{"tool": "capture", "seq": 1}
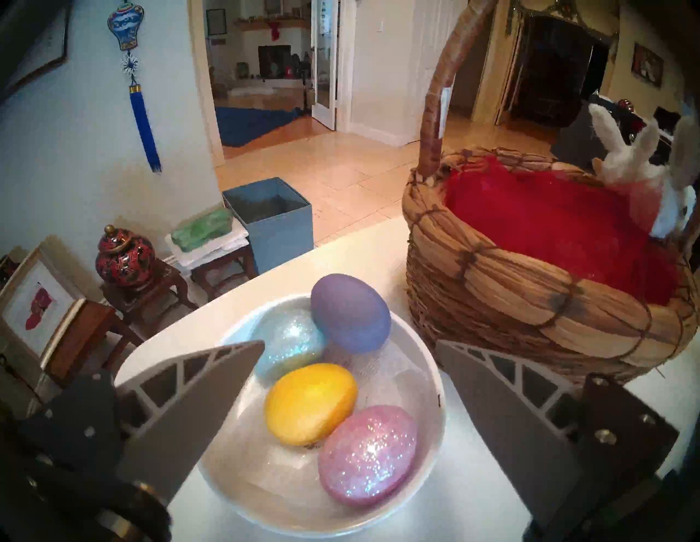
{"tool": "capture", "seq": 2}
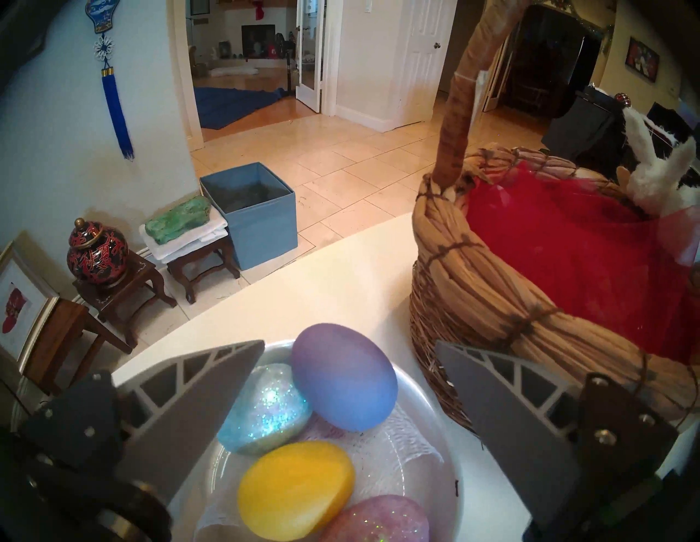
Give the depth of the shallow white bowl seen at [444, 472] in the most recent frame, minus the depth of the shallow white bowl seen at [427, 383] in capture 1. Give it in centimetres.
-4.0 centimetres
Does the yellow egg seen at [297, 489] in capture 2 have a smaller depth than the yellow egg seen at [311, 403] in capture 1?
yes
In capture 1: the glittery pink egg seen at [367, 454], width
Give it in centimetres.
5.5 centimetres
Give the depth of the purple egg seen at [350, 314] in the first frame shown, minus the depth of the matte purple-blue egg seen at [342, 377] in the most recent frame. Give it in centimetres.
4.1 centimetres
